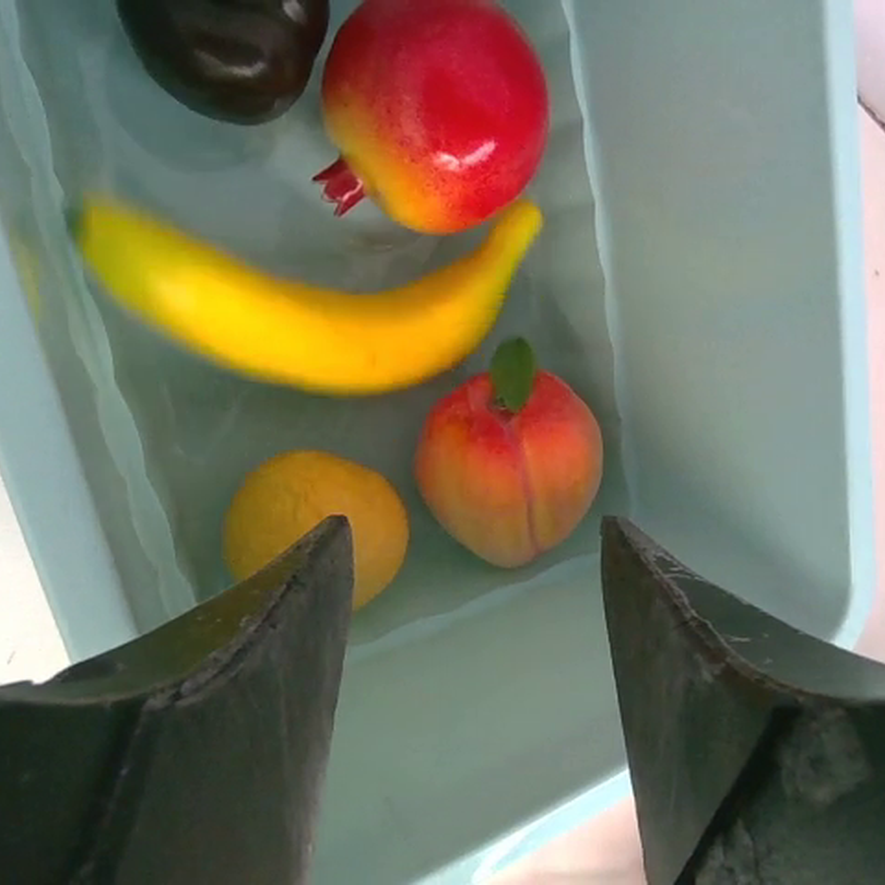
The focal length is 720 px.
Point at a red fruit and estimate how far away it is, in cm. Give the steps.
Pixel: (436, 111)
Edges: (324, 108), (548, 122)
Span in pixels = sqrt((548 - 324)^2 + (122 - 108)^2) = 224 px
Actual span: about 7.3 cm
Distance = focal length * actual span / span in pixels = 720 * 7.3 / 224 = 23.5 cm
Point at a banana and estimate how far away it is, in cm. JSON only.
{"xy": [299, 323], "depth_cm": 21.8}
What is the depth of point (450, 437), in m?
0.257
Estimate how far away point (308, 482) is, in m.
0.247
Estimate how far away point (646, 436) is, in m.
0.291
